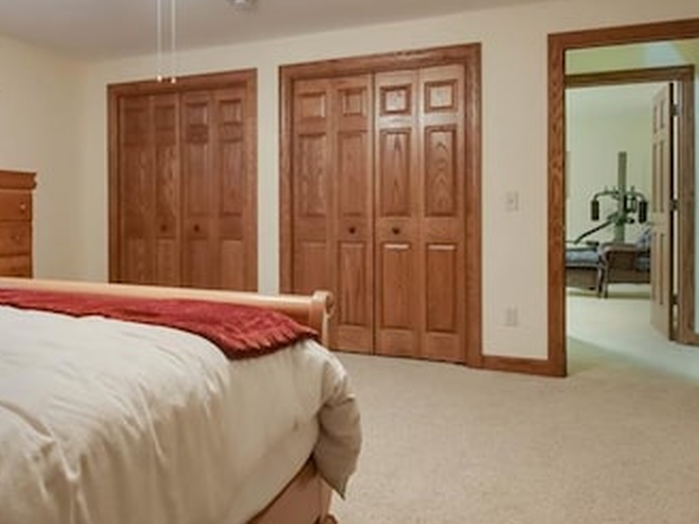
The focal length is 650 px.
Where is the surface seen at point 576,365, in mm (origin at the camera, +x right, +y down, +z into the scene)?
(1405, 652, 4582)

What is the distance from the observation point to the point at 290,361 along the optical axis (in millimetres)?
1629

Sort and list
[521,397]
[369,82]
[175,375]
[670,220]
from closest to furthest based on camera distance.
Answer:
[175,375] → [521,397] → [369,82] → [670,220]

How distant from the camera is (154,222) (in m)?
5.05

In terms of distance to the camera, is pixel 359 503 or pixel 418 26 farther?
pixel 418 26

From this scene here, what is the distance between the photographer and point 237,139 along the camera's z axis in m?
4.81

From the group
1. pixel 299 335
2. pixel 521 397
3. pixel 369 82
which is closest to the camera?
pixel 299 335

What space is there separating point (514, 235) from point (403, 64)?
1329mm

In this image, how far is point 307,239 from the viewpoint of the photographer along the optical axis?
4.73 meters

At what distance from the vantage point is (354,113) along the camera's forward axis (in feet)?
15.0

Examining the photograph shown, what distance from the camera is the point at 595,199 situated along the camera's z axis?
10.3m

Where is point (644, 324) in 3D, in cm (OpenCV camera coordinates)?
(246, 52, 623)

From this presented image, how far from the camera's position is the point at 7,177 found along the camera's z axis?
11.9 ft

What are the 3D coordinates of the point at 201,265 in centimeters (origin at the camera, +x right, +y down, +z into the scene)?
(-117, 2, 494)

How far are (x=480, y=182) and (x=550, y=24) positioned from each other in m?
1.02

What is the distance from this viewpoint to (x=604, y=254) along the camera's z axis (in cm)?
839

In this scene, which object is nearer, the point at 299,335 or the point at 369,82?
the point at 299,335

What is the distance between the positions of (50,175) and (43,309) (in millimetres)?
3543

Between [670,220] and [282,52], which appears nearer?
[282,52]

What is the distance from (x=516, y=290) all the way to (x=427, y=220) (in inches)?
27.6

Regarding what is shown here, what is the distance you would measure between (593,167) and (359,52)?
273 inches

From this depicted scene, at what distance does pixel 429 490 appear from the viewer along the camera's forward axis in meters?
2.49

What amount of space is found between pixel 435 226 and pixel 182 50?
2.33 m
